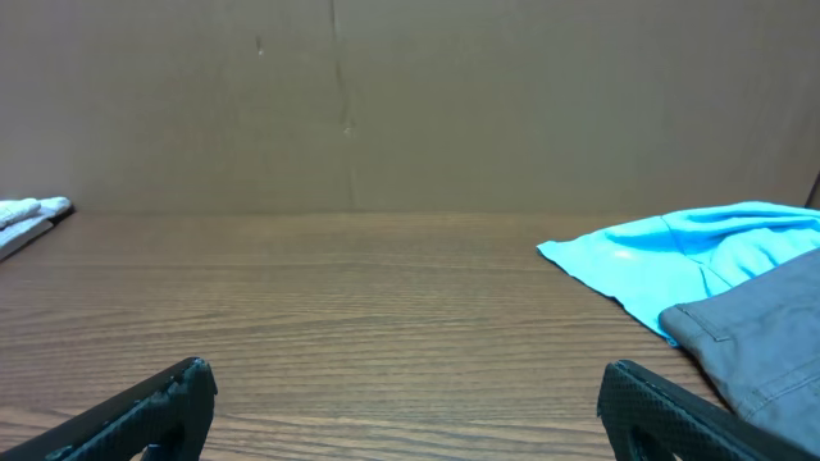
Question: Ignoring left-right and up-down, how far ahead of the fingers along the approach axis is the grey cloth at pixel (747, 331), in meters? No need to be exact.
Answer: 0.19 meters

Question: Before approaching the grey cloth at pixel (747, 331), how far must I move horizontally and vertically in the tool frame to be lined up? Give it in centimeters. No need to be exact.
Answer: 27 centimeters right and 14 centimeters down

